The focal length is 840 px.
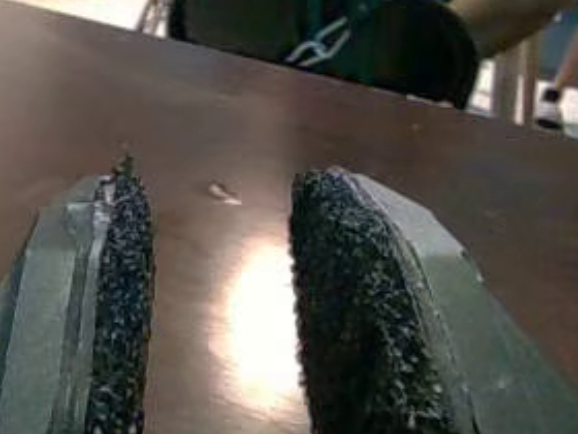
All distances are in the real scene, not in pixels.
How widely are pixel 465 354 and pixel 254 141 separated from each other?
0.511 metres

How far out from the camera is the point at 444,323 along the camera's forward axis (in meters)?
0.083

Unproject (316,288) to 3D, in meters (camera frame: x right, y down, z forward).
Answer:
(0.003, 0.008, 0.103)

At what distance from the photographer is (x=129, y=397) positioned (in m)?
0.081

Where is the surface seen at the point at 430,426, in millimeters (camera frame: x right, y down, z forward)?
(11, 17, 76)

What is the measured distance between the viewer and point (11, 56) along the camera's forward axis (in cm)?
65.5

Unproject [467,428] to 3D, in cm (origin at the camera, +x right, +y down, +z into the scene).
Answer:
(1.4, 1.7, 7.5)

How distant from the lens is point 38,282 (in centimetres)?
8.3

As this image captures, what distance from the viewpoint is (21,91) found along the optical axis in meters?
0.587

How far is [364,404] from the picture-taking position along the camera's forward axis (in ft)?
0.285

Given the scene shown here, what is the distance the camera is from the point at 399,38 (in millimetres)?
1092

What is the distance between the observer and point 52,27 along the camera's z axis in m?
0.747

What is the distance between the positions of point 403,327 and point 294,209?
3.7 cm

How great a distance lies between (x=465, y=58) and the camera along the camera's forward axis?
111.5cm
